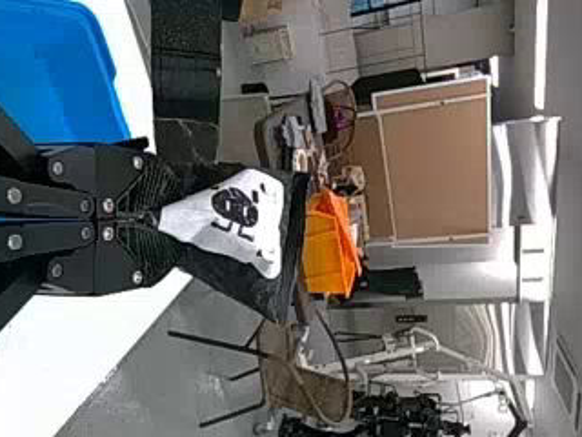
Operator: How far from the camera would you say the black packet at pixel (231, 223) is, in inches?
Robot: 6.8 inches
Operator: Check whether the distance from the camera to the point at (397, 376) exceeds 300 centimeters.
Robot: Yes
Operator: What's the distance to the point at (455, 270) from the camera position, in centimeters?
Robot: 484.2 centimeters
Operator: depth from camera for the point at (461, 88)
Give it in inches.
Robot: 119.7 inches
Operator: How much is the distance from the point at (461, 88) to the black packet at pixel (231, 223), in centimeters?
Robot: 334.0 centimeters
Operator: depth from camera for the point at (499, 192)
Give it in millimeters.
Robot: 3775 millimeters
